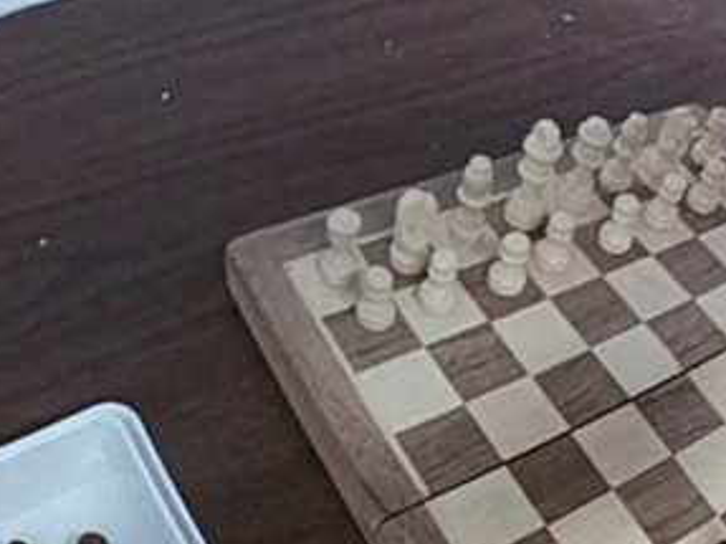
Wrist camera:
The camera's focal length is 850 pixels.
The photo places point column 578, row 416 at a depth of 317 millimeters.
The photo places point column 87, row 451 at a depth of 292 millimeters.
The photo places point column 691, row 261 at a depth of 377 millimeters.
